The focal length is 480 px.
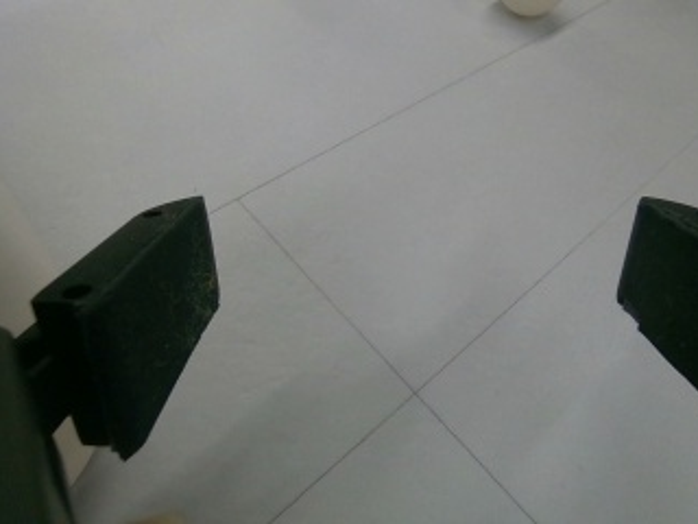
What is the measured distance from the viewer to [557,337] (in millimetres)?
143

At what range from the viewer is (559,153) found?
0.190 meters

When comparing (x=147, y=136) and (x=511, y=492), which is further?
(x=147, y=136)

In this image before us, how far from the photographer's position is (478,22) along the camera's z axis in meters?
0.245

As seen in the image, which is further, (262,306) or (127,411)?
(262,306)

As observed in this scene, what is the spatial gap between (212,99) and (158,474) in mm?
146

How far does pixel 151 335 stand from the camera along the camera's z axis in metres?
0.076

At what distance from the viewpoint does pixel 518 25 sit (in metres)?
0.245

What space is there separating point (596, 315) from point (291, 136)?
0.130 meters

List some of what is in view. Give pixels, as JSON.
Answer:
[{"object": "ball", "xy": [531, 7]}]

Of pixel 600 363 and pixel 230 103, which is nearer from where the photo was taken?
pixel 600 363

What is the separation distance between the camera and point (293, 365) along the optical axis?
13.6 centimetres

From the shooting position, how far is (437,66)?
0.222 m

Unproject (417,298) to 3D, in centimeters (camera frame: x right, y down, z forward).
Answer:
(2.2, 1.1, 15.0)

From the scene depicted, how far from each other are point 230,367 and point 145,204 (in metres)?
0.070

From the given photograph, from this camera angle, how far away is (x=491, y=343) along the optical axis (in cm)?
14.1

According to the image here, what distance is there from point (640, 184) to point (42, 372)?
0.661 ft

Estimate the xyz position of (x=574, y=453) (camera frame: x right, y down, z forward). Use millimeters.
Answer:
(61, 52, 123)
